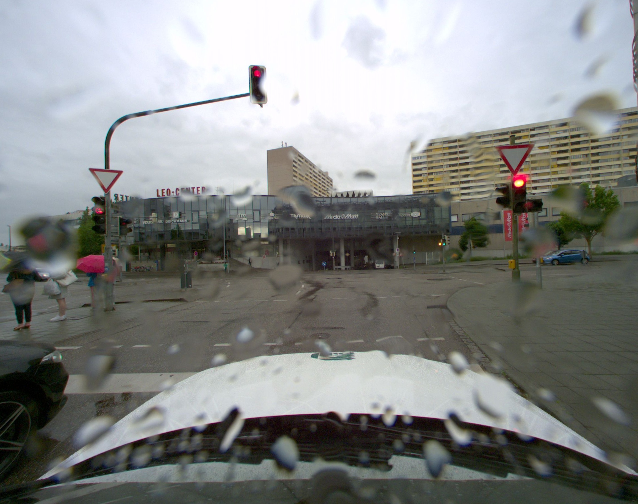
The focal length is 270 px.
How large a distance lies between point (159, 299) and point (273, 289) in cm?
485

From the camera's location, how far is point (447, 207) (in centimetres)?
4480

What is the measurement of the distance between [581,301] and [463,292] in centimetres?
323

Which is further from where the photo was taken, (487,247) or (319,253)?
(319,253)

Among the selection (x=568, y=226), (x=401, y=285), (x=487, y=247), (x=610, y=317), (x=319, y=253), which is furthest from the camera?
(x=319, y=253)

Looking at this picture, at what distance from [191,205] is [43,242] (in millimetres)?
61283

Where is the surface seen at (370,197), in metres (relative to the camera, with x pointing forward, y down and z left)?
(47.16, -9.55, -9.19)

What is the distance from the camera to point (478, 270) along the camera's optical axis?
69.9ft

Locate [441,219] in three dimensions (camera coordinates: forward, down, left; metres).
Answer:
(45.06, -5.47, -21.11)

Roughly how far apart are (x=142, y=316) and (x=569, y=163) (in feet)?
35.4

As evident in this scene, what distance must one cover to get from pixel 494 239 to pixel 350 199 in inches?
1097

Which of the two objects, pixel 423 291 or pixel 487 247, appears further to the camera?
pixel 487 247

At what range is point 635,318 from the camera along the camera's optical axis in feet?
16.6

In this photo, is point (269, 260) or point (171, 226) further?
point (269, 260)

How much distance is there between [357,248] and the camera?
5769 centimetres

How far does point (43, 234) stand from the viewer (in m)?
72.3

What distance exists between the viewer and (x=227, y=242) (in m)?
51.0

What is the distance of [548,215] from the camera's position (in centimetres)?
4541

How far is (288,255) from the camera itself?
165ft

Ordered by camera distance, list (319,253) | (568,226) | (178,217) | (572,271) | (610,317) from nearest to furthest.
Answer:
(610,317)
(572,271)
(568,226)
(178,217)
(319,253)

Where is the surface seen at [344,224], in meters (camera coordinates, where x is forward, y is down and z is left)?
(47.07, -4.79, -4.64)

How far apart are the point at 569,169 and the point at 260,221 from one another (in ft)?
136

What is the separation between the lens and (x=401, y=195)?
153 feet
